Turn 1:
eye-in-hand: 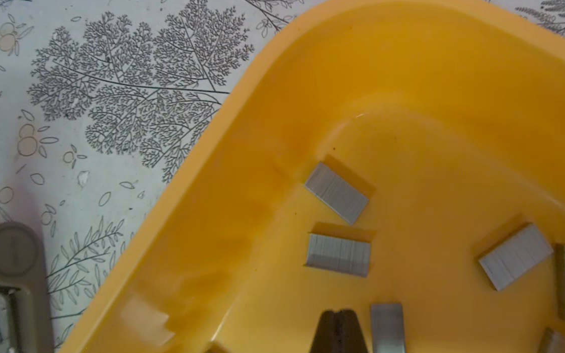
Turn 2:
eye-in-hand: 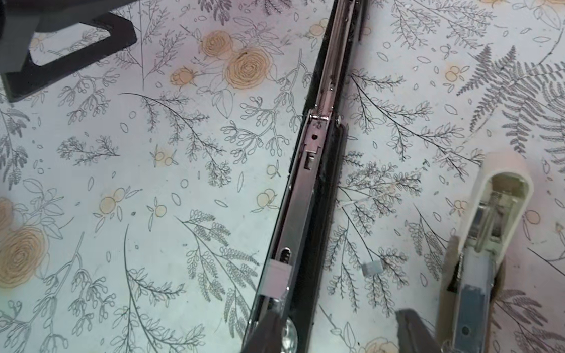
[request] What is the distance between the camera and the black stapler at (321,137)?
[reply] Roughly 217 mm
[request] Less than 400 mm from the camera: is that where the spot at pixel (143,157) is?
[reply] Yep
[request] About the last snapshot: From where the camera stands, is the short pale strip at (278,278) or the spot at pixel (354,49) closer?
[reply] The short pale strip at (278,278)
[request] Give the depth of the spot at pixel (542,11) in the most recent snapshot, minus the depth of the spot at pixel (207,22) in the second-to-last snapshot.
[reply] 48 mm
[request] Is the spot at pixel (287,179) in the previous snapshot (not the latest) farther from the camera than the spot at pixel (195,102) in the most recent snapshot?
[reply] Nope
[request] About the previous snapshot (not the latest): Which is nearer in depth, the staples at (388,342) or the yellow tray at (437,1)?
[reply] The yellow tray
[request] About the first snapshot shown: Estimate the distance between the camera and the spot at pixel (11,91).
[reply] Roughly 205 mm
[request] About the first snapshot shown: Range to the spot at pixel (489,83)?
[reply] Roughly 100 mm
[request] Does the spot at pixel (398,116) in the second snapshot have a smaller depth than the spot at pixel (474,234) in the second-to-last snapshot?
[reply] Nope
